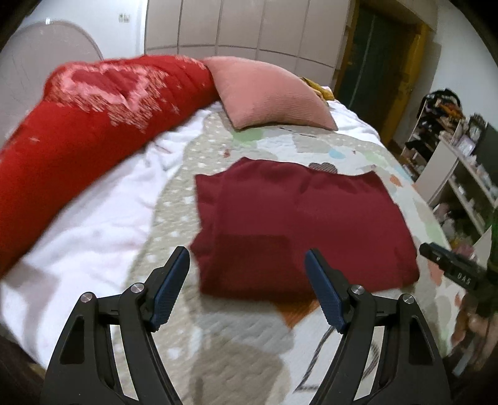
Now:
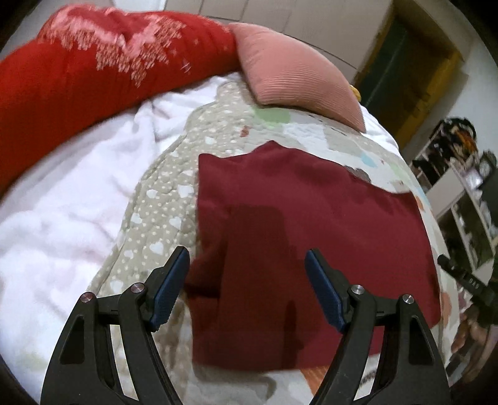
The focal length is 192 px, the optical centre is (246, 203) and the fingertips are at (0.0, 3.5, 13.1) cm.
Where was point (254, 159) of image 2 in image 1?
[231, 172]
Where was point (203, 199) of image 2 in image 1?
[201, 203]
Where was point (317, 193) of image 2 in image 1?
[277, 187]
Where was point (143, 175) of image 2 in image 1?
[160, 194]
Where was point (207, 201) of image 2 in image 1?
[202, 203]
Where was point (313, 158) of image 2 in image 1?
[274, 163]
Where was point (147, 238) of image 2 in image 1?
[168, 229]
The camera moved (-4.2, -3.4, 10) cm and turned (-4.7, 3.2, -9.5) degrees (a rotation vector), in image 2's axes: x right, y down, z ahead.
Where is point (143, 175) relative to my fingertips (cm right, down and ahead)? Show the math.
Match in image 1: (160, 194)
Lens distortion: large, but it mostly cancels out here
Without the rotation = (160, 194) rotated by (4.7, -3.2, 9.5) degrees = (150, 162)
Parallax in y = 162 - 175 = -13 px
Pixels from centre = 162 - 203 = -41 px
Depth = (focal length · move down - pixels from centre · move ahead) / parallax = (192 · (-3.4) - (-41) · 10) / (-13) = (-652.8 - (-410)) / (-13) = -242.8 / (-13) = 18.7 cm
Right of the camera ≈ -11.2 cm
Down from the camera ≈ -3.1 cm
Offset = (right, down, depth) - fingertips = (-11.2, -3.1, 18.7) - (0.0, 3.5, 13.1) = (-11.2, -6.6, 5.6) cm
If I closed now, would that point be between the fingertips? no
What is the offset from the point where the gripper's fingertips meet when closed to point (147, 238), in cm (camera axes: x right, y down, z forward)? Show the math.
Match in image 1: (168, 229)
Lens distortion: large, but it mostly cancels out here
Without the rotation = (168, 229) rotated by (4.7, -3.2, 9.5) degrees = (154, 199)
Parallax in y = 199 - 238 = -39 px
Pixels from centre = 199 - 203 = -4 px
Depth = (focal length · move down - pixels from centre · move ahead) / parallax = (192 · (-3.4) - (-4) · 10) / (-39) = (-652.8 - (-40)) / (-39) = -612.8 / (-39) = 15.7 cm
Right of the camera ≈ -9.1 cm
Down from the camera ≈ 3.2 cm
Offset = (right, down, depth) - fingertips = (-9.1, 3.2, 15.7) - (0.0, 3.5, 13.1) = (-9.1, -0.3, 2.6) cm
If I closed now, would that point be between the fingertips? no
